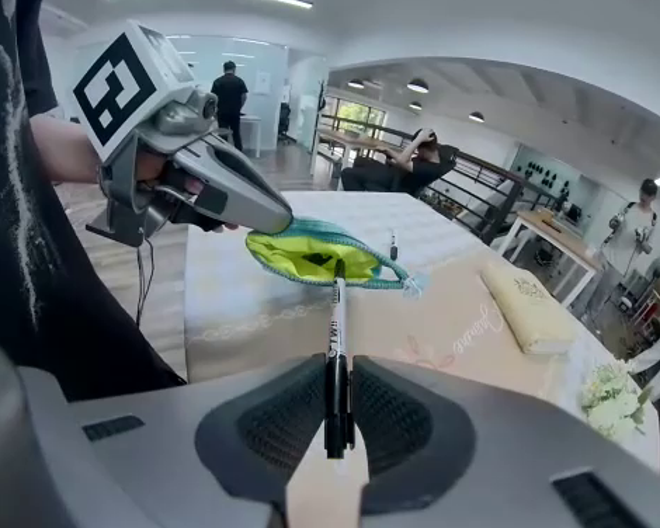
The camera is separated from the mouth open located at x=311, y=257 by 20 cm.
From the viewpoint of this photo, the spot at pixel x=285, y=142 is 504 cm away.
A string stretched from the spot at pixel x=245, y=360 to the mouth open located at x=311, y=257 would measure 14 cm.
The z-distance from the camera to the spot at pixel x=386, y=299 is 34 cm.
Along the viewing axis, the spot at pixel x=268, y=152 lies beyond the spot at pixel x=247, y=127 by 66 cm.
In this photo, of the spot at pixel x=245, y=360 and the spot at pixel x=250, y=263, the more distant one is the spot at pixel x=250, y=263.
